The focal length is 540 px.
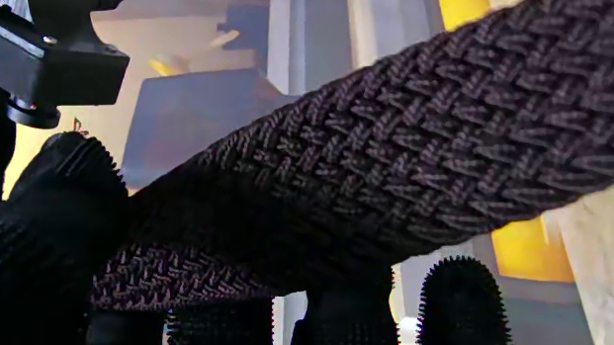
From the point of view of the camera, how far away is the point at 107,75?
6.50 inches

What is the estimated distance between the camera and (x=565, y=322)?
20.04 inches

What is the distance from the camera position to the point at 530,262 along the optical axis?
0.541 meters

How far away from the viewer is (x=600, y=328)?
488 mm

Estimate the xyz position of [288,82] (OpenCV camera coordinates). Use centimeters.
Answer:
(-2.4, -10.3, 63.7)

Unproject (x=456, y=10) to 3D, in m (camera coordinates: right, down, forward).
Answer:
(0.180, -0.201, 0.733)

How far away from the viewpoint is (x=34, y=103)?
144 millimetres

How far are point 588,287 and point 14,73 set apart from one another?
499 millimetres

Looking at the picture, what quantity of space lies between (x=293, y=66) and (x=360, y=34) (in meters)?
0.102

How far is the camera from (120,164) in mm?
550

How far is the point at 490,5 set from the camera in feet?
2.425

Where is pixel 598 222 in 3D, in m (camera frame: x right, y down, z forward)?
(0.233, 0.043, 0.490)

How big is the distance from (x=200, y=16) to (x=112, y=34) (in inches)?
4.61

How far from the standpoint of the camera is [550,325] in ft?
1.656

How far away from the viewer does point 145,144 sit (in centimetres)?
56.7
